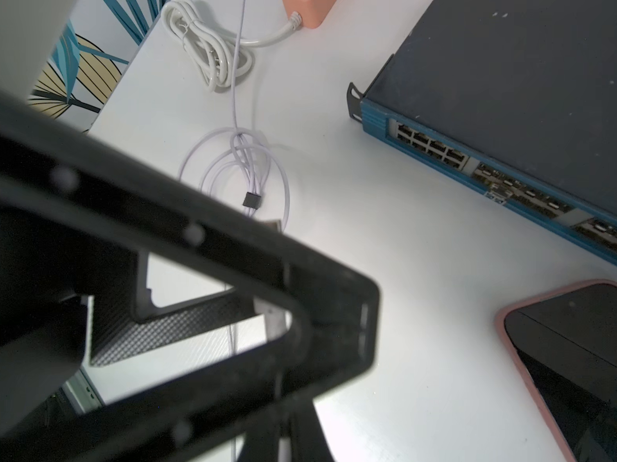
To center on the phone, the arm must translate right.
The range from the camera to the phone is 7 inches.
